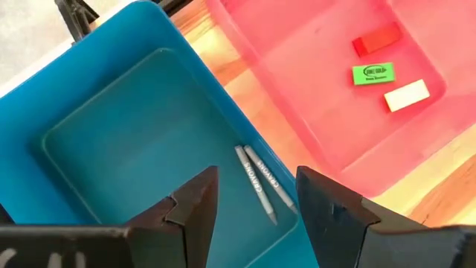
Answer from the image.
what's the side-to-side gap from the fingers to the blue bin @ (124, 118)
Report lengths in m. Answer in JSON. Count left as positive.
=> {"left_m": 0.131}
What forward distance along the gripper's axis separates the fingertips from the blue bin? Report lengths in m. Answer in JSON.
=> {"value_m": 0.145}
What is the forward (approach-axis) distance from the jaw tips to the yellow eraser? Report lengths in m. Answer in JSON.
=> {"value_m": 0.157}
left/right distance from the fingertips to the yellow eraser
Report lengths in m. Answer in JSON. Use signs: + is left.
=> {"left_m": -0.167}
